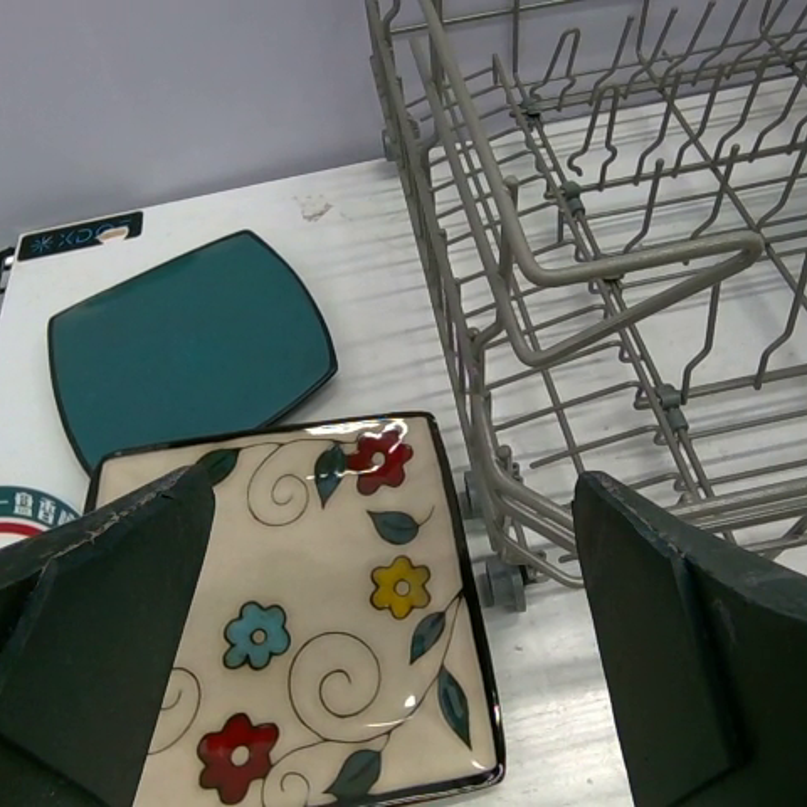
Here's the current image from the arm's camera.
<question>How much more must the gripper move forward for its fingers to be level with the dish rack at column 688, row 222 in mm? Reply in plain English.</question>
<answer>The forward distance from the fingertips along the tool axis to the dish rack at column 688, row 222 is 335 millimeters.</answer>
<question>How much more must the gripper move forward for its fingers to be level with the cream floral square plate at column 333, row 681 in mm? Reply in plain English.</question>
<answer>The forward distance from the fingertips along the tool axis to the cream floral square plate at column 333, row 681 is 21 millimeters.</answer>
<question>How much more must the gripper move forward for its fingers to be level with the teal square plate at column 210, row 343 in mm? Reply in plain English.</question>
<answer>The forward distance from the fingertips along the tool axis to the teal square plate at column 210, row 343 is 245 millimeters.</answer>
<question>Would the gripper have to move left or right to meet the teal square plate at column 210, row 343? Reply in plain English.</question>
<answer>To line up with the teal square plate at column 210, row 343, the gripper must shift left.</answer>
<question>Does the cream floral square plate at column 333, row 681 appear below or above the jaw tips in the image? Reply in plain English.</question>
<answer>In the image, the cream floral square plate at column 333, row 681 is below the jaw tips.</answer>
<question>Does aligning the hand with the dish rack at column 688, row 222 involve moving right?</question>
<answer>Yes</answer>
